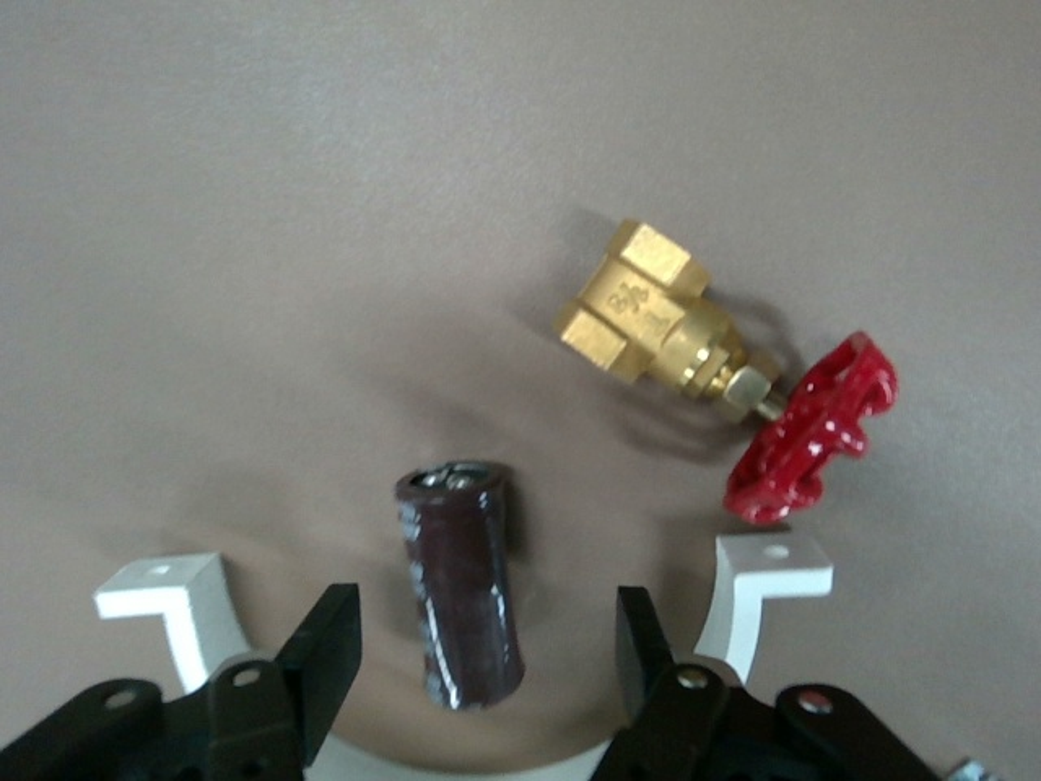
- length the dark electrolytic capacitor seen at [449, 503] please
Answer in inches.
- 2.6 inches or so.
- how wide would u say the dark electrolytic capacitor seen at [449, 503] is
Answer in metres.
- I'd put it at 0.024 metres.
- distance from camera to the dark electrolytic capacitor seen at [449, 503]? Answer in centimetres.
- The dark electrolytic capacitor seen at [449, 503] sits about 15.6 centimetres away.
